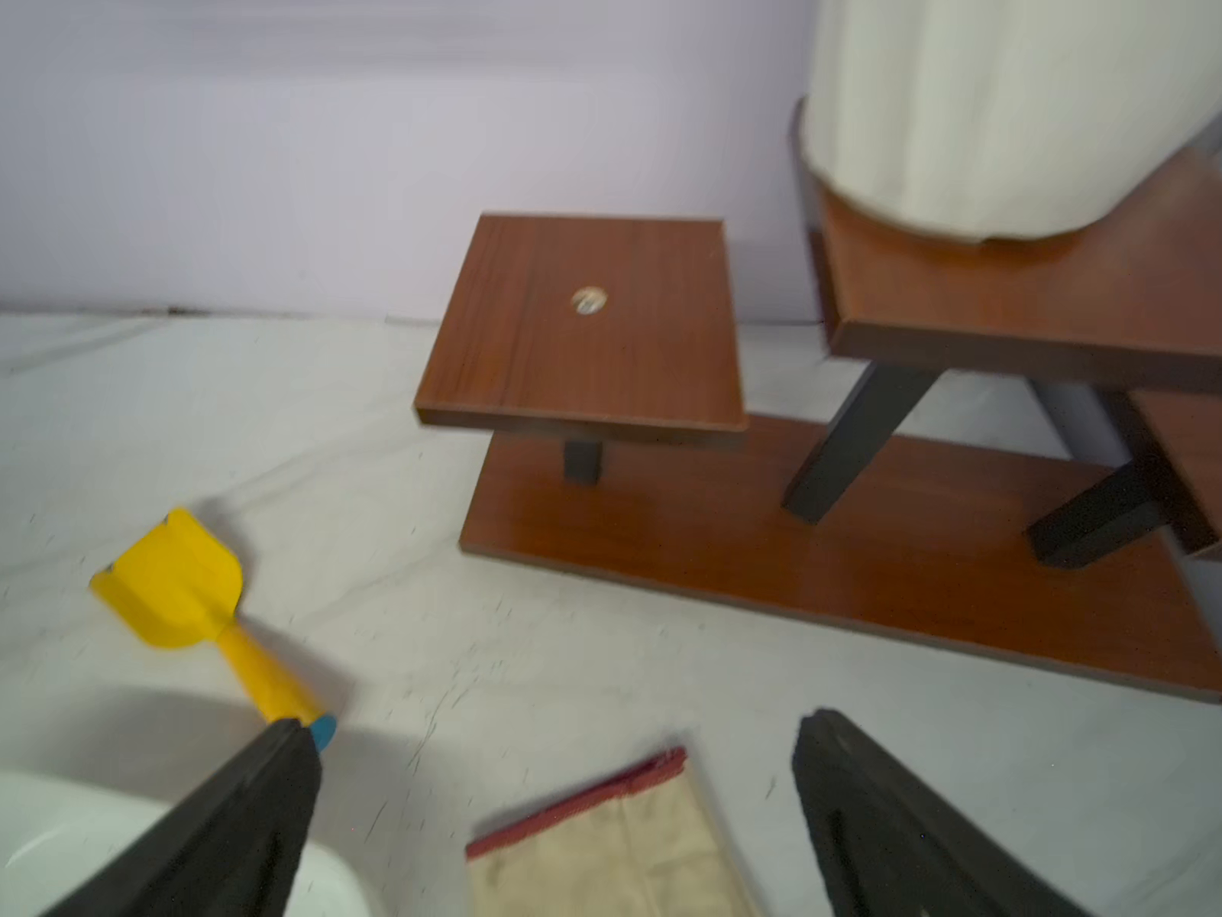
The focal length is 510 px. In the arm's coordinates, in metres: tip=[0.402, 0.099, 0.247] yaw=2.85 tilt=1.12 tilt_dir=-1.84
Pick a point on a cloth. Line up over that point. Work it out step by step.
Cloth: at (622, 851)
Going straight down, the gripper lands at: (571, 828)
Offset right in the picture ≈ 0.026 m
Offset up in the picture ≈ -0.009 m
Picture right, in the arm's axes = (cos(yaw), sin(yaw)) = (cos(2.85), sin(2.85)) = (-0.958, 0.287)
Picture up, in the arm's axes = (-sin(yaw), cos(yaw)) = (-0.287, -0.958)
Move = offset right × picture right + offset up × picture up = 0.026 × (-0.958, 0.287) + (-0.009) × (-0.287, -0.958) = (-0.022, 0.016) m
Target = tip + move = (0.402, 0.099) + (-0.022, 0.016) = (0.380, 0.115) m
Distance to move = √((-0.022)² + 0.016²) = 0.027 m
Lined up before the move (within 0.02 m)? 0.027 ≥ 0.02, so no
